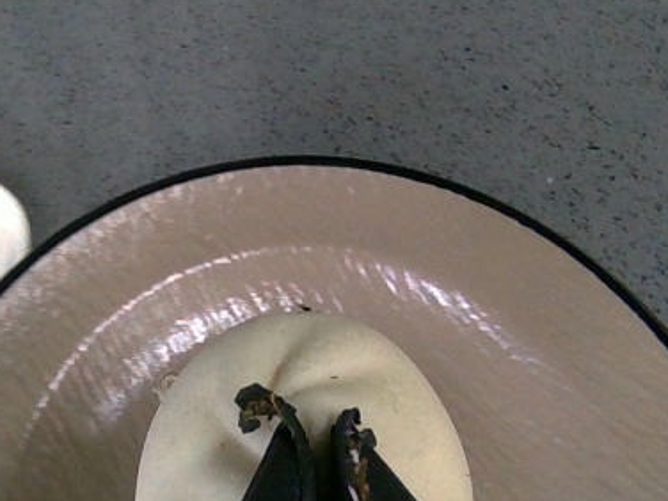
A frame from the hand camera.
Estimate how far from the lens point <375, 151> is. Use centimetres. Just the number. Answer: 31.4
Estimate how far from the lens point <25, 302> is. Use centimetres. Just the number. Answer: 19.9
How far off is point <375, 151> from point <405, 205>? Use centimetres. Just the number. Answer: 8.4
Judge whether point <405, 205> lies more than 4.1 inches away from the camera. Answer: Yes.
